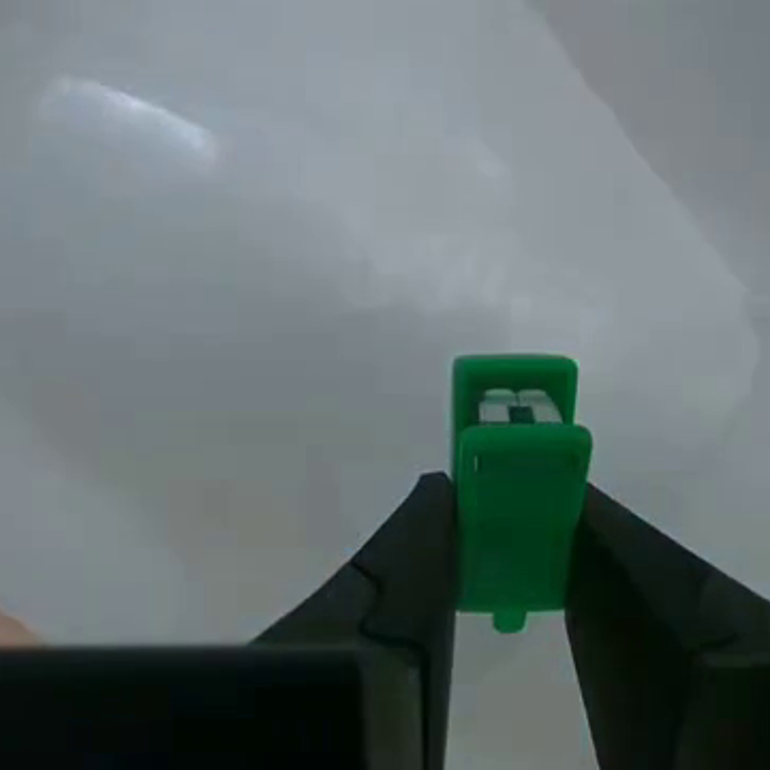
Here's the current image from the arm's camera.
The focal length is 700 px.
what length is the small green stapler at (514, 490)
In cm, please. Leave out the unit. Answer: 4.0
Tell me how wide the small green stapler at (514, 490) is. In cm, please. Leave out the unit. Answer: 1.7
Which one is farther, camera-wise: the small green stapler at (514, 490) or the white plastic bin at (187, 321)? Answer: white plastic bin
